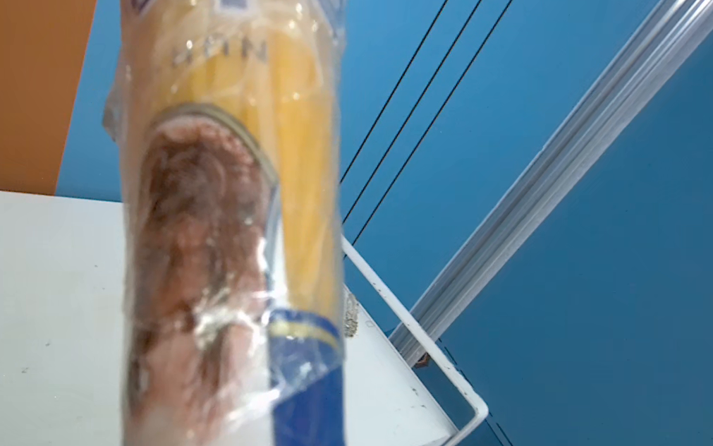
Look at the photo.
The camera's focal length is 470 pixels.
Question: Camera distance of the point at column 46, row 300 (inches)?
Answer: 7.5 in.

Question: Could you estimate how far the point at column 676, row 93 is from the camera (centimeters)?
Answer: 67.4 cm.

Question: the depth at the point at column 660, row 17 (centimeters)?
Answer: 66.8 cm.

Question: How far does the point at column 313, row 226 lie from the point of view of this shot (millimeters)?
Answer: 66 mm.

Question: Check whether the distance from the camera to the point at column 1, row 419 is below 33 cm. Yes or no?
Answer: Yes.

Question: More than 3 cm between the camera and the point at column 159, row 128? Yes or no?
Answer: Yes.

